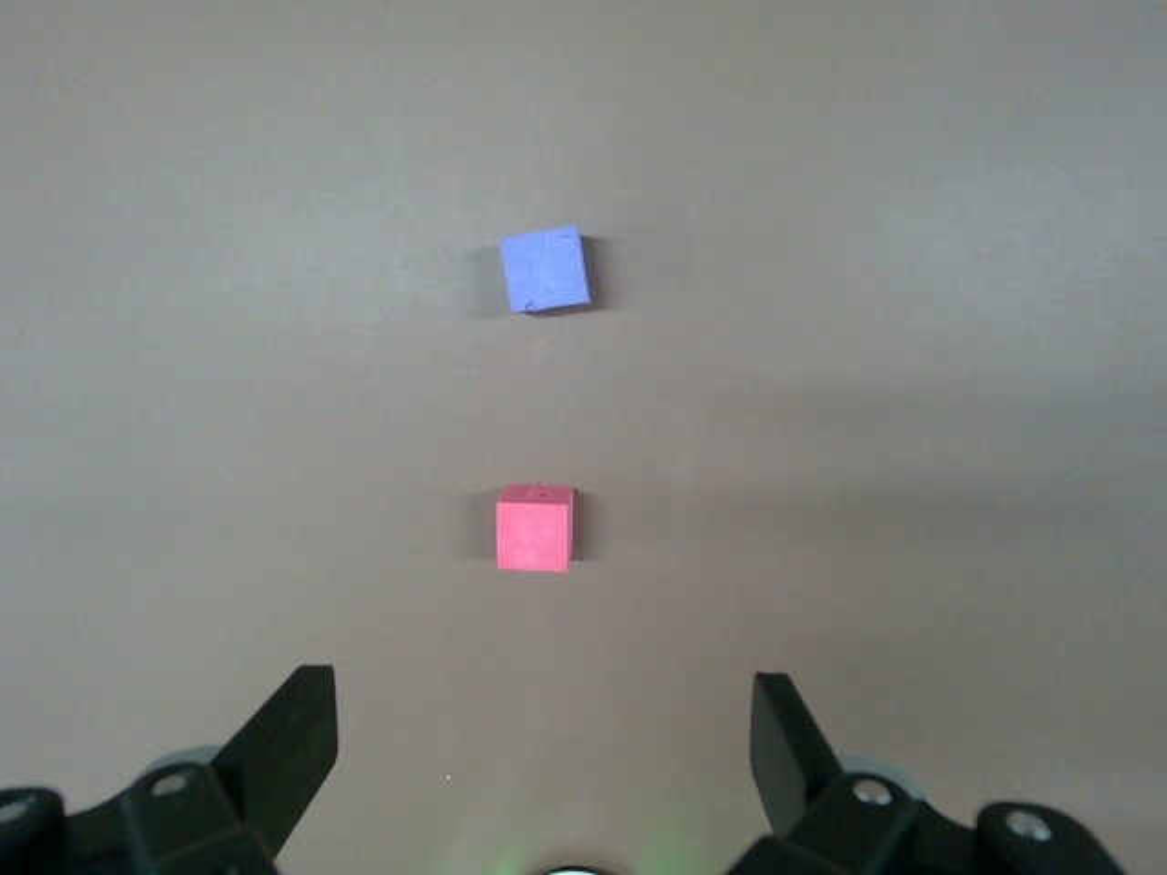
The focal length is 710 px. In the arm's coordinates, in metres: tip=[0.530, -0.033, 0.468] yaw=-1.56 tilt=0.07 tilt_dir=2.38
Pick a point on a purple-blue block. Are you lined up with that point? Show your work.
Purple-blue block: pixel (544, 268)
Spot straight below the gripper: (604, 440)
Offset right in the image ~ -0.041 m
Offset up in the image ~ 0.145 m
Image right, in the arm's axes = (cos(yaw), sin(yaw)) = (cos(-1.56), sin(-1.56)) = (0.011, -1.000)
Image up, in the arm's axes = (-sin(yaw), cos(yaw)) = (1.000, 0.011)
Move = offset right * image right + offset up * image up = -0.041 * (0.011, -1.000) + 0.145 * (1.000, 0.011) = (0.145, 0.043) m
Target = tip + move = (0.530, -0.033) + (0.145, 0.043) = (0.675, 0.010) m
Distance to move = sqrt(0.145**2 + 0.043**2) = 0.151 m
Lined up (within 0.02 m)? 0.151 >= 0.02, so no
